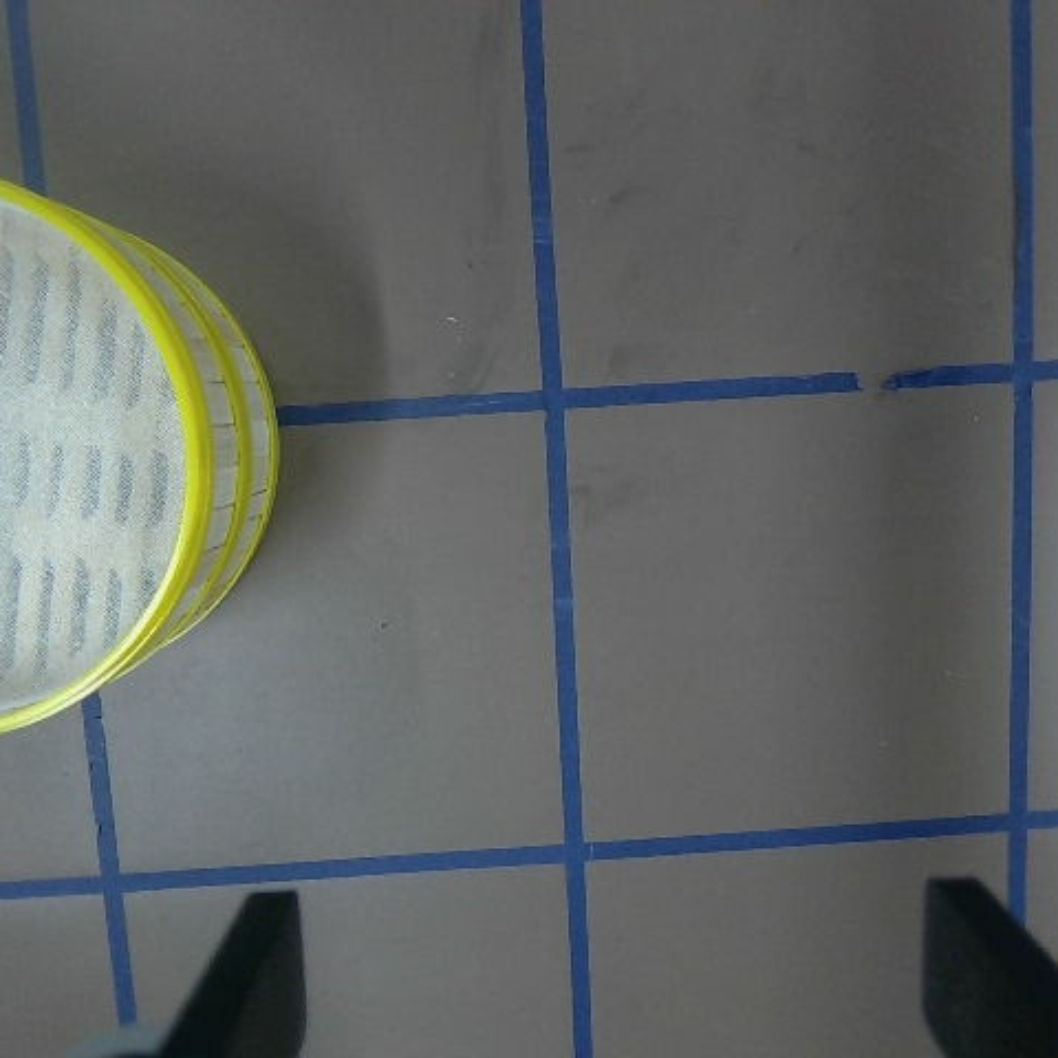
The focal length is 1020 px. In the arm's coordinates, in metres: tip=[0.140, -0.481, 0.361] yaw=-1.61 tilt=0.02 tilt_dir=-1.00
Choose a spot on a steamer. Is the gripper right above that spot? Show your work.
Steamer: pixel (18, 441)
Spot straight below the gripper: (543, 587)
Gap right in the picture ≈ -0.216 m
Gap up in the picture ≈ 0.078 m
Picture right, in the arm's axes = (cos(yaw), sin(yaw)) = (cos(-1.61), sin(-1.61)) = (-0.039, -0.999)
Picture up, in the arm's axes = (-sin(yaw), cos(yaw)) = (0.999, -0.039)
Move = gap right × picture right + gap up × picture up = -0.216 × (-0.039, -0.999) + 0.078 × (0.999, -0.039) = (0.086, 0.213) m
Goal = tip + move = (0.140, -0.481) + (0.086, 0.213) = (0.226, -0.268) m
Length of the move = √(0.086² + 0.213²) = 0.230 m
Lined up (within 0.02 m)? 0.230 ≥ 0.02, so no
